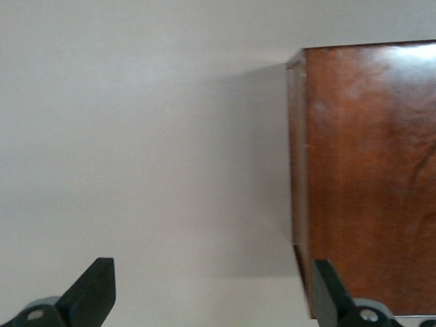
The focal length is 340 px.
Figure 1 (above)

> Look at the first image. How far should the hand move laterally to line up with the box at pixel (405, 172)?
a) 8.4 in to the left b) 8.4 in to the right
b
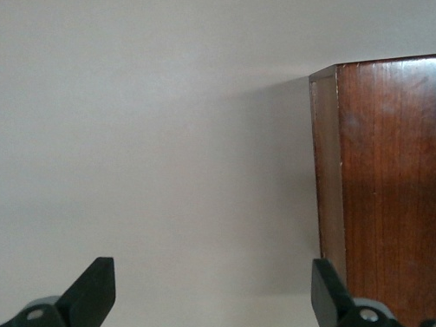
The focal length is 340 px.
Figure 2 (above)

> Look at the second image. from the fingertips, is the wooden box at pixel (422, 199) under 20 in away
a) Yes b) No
a
